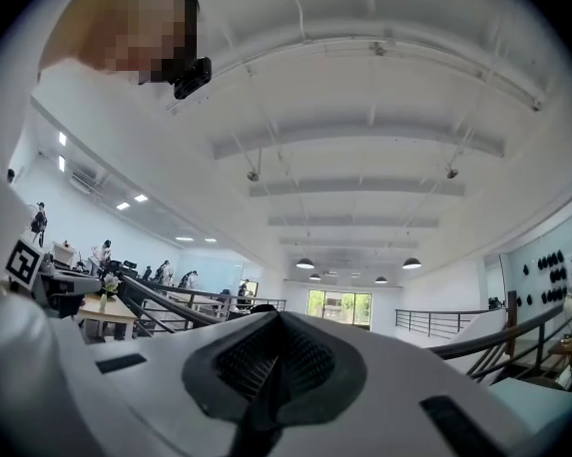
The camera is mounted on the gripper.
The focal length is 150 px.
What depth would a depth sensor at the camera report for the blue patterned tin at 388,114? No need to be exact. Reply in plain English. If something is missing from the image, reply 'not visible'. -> not visible
Need depth of the spot at pixel 387,210 from the camera. No need to be exact. Reply in plain English. -> The spot at pixel 387,210 is at a depth of 13 ft.
Do you have the ceiling in sight? -> yes
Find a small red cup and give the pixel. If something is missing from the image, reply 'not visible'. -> not visible
